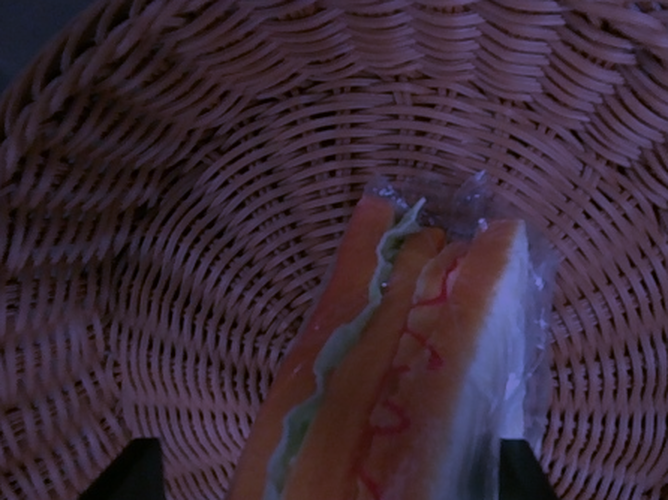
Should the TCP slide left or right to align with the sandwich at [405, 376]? right
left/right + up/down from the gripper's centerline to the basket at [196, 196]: 52 millimeters to the left, then 68 millimeters up
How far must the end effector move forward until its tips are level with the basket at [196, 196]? 55 millimeters
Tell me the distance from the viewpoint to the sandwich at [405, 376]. 127 millimeters
